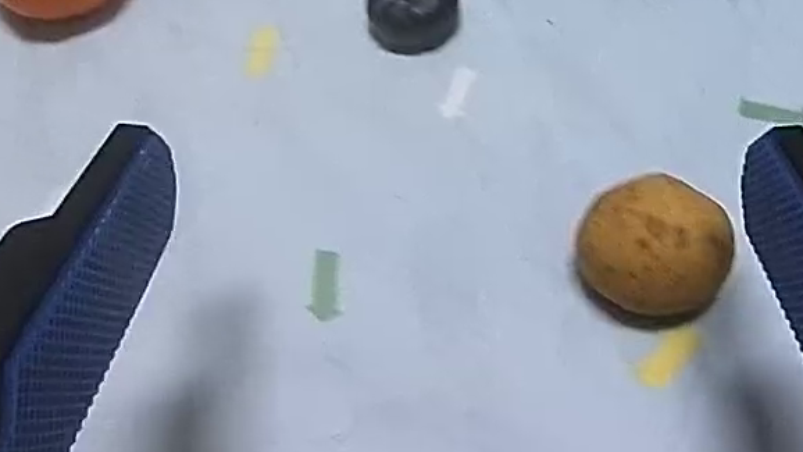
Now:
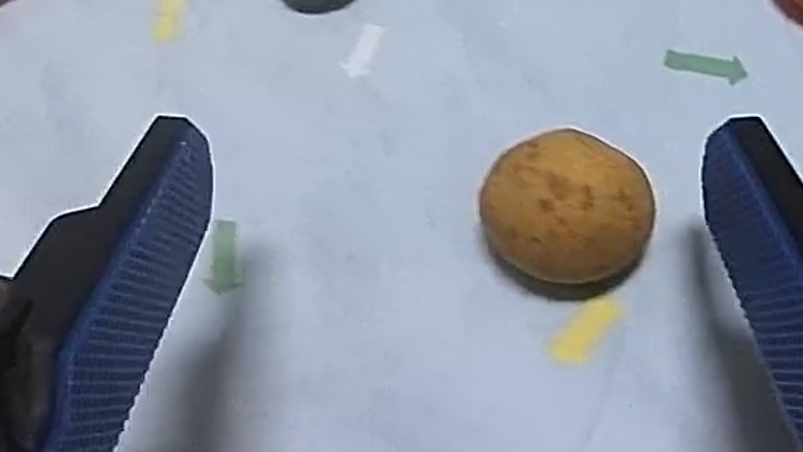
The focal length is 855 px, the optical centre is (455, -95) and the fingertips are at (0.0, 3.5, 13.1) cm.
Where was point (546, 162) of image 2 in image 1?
[644, 204]
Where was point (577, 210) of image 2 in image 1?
[671, 249]
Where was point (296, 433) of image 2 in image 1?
[393, 451]
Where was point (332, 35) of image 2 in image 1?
[427, 76]
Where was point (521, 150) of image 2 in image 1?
[619, 193]
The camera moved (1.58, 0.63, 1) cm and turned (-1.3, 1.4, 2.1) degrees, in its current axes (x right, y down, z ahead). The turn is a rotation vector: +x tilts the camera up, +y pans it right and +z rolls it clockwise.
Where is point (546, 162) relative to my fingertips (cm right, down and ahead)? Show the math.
Same point in image 1: (644, 204)
Lens distortion: too large to triangulate
Depth ≈ 12.6 cm
Right of the camera = (x − centre x) × depth ÷ focal length = (546 − 455) × 12.6 ÷ 855 = 1.3 cm
Down from the camera = (y − centre y) × depth ÷ focal length = (162 − (-95)) × 12.6 ÷ 855 = 3.8 cm
Offset = (right, down, depth) − fingertips = (1.3, 3.8, 12.6) − (0.0, 3.5, 13.1) = (1.3, 0.3, -0.5) cm
Between the fingers? yes
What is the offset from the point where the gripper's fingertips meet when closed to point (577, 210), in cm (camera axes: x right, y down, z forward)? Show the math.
Same point in image 1: (671, 249)
Lens distortion: too large to triangulate
Depth ≈ 12.0 cm
Right of the camera ≈ 1.8 cm
Down from the camera ≈ 4.5 cm
Offset = (right, down, depth) − fingertips = (1.8, 4.5, 12.0) − (0.0, 3.5, 13.1) = (1.8, 1.0, -1.1) cm
Between the fingers? yes
